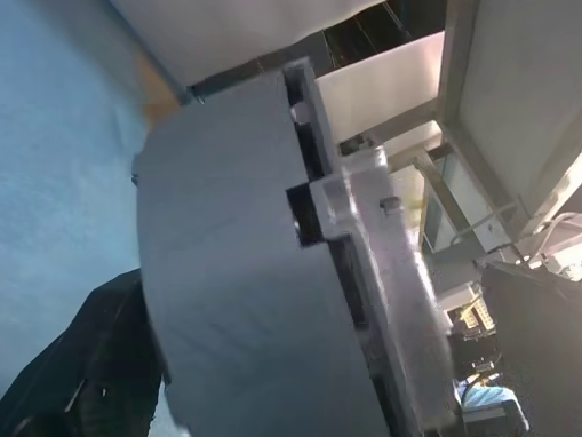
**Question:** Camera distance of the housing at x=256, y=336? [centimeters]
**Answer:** 6.4cm.

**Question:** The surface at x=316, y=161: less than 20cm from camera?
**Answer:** Yes.

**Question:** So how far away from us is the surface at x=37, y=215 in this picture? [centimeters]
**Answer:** 23.2cm.

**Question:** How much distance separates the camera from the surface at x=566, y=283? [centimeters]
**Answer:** 8.2cm.

